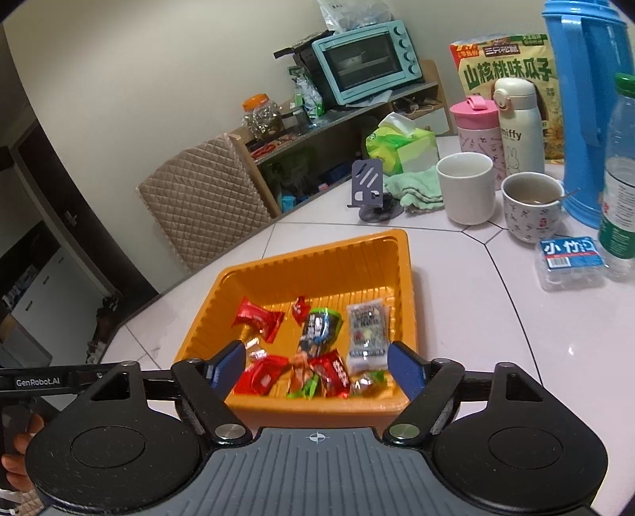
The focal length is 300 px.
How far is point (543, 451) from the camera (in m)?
0.040
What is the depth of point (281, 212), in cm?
110.4
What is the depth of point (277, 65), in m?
1.098
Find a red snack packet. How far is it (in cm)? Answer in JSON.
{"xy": [265, 321], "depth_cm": 38.0}
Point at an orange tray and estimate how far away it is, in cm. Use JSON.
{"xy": [336, 274], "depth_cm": 38.1}
